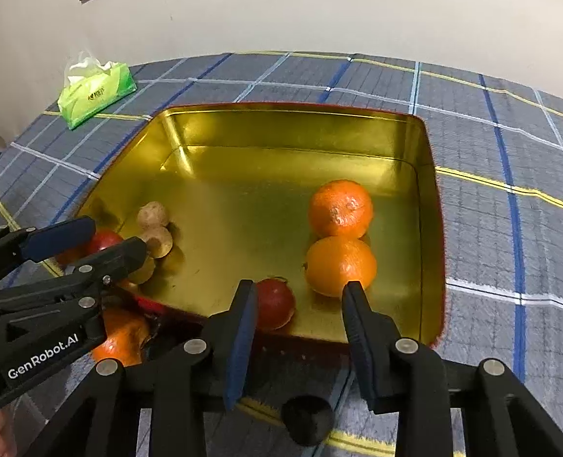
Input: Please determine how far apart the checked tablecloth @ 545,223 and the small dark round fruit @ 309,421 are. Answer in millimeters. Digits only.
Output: 237
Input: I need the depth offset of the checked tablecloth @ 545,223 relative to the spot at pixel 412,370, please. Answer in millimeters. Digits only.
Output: 116
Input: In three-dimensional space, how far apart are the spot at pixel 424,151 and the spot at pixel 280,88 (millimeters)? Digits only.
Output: 229
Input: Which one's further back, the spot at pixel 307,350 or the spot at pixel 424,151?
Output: spot at pixel 424,151
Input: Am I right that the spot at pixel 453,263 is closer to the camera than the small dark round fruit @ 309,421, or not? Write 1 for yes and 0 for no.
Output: 0
